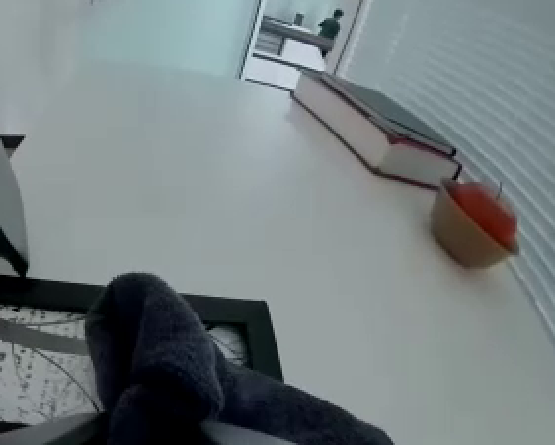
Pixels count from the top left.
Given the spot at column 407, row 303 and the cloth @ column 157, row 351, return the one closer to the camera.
The cloth @ column 157, row 351.
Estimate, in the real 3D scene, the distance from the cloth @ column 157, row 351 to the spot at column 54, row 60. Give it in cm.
About 182.5 cm.
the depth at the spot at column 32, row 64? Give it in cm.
About 116.9 cm.
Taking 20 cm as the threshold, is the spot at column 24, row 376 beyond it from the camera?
No.
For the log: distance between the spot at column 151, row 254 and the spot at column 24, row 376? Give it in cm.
About 10.5 cm.
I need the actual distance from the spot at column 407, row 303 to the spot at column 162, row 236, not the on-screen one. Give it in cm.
About 20.0 cm.
